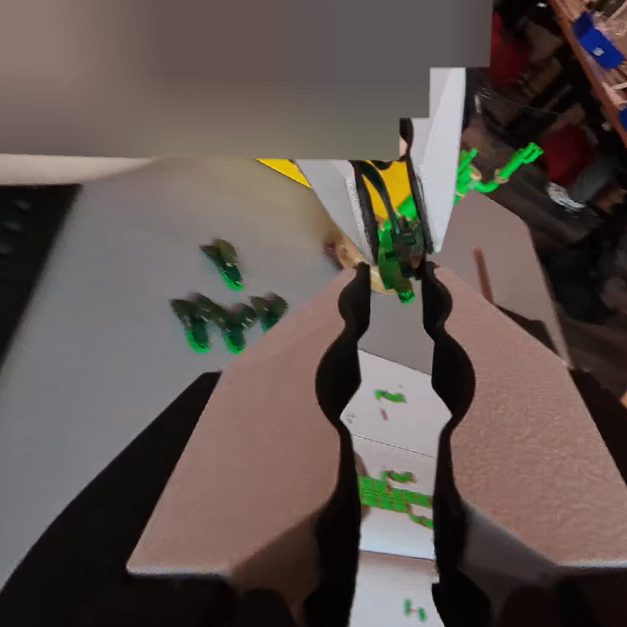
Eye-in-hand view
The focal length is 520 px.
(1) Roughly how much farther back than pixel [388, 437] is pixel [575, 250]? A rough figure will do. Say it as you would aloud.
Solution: Seventy-seven inches.
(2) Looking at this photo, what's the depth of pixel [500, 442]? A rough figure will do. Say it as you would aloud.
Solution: Three inches.
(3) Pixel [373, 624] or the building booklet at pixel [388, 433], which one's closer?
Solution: Pixel [373, 624].
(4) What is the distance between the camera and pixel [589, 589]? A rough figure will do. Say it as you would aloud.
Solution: Two inches.
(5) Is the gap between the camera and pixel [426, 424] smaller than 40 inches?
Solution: Yes.
